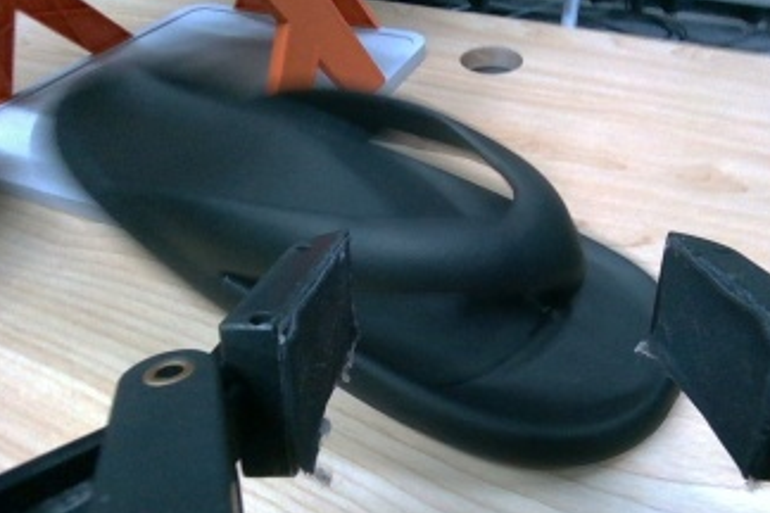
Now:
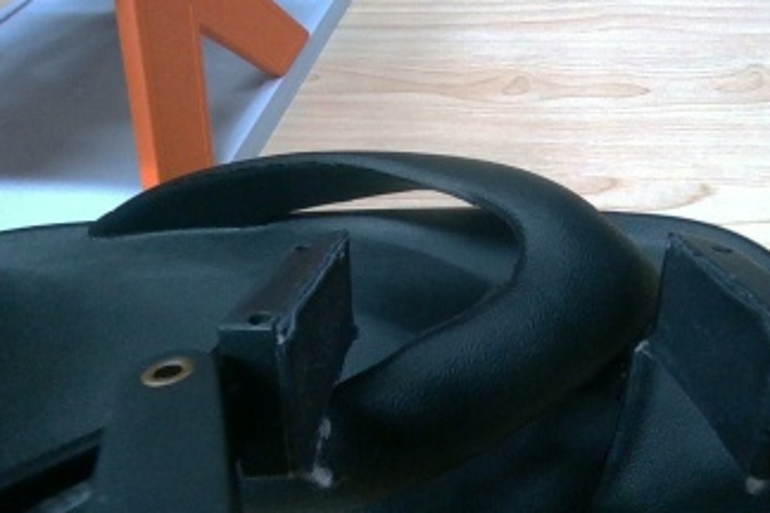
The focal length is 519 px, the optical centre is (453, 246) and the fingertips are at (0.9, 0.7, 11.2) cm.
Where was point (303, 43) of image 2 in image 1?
[379, 86]
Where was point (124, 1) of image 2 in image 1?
[281, 37]
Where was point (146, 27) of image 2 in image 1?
[287, 54]
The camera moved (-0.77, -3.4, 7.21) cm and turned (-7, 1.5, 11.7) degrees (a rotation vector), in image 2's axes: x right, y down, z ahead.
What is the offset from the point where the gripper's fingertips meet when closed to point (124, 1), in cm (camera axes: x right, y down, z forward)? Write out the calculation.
In image 1: (281, 37)
Lens distortion: small
Without the rotation = (281, 37) rotated by (7, -1.5, -11.7) degrees = (208, 1)
Shift in x = 208 - 124 = 84 px
Pixels from centre = 208 - 453 = -245 px
Depth = (focal length * move right - pixels from centre * move ahead) / shift = (519 * (-0.77) - (-245) * 7.21) / 84 = (-399.63 - (-1766.45)) / 84 = 1366.82 / 84 = 16.3 cm
Right of the camera = (x - centre x) * depth / focal length = (124 - 453) * 16.3 / 519 = -10.3 cm
Down from the camera = (y - centre y) * depth / focal length = (1 - 246) * 16.3 / 519 = -7.7 cm
From the fingertips = (right, down, depth) - fingertips = (-10.3, -7.7, 16.3) - (0.9, 0.7, 11.2) = (-11.2, -8.4, 5.1) cm
Between the fingers? no
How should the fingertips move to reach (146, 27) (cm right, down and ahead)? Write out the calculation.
In image 1: (287, 54)
Lens distortion: small
Without the rotation = (287, 54) rotated by (7, -1.5, -11.7) degrees = (219, 19)
Shift in x = 219 - 146 = 73 px
Pixels from centre = 219 - 453 = -234 px
Depth = (focal length * move right - pixels from centre * move ahead) / shift = (519 * (-0.77) - (-234) * 7.21) / 73 = (-399.63 - (-1687.14)) / 73 = 1287.51 / 73 = 17.6 cm
Right of the camera ≈ -10.5 cm
Down from the camera ≈ -7.6 cm
From the fingertips = (right, down, depth) - fingertips = (-10.5, -7.6, 17.6) - (0.9, 0.7, 11.2) = (-11.4, -8.3, 6.4) cm
Between the fingers? no
